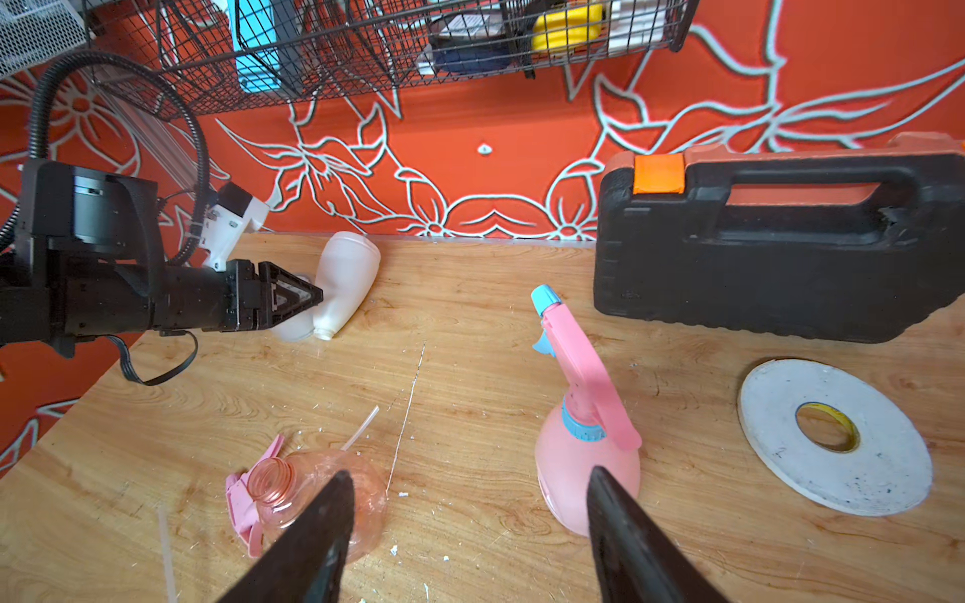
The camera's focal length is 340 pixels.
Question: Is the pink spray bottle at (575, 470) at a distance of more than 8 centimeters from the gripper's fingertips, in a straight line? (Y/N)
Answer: Y.

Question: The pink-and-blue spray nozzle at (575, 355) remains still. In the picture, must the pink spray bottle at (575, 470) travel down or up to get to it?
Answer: Up.

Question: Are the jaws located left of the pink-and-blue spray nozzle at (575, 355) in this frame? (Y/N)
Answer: Y.

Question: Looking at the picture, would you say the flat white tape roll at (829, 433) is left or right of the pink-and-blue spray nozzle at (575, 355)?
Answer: Right.

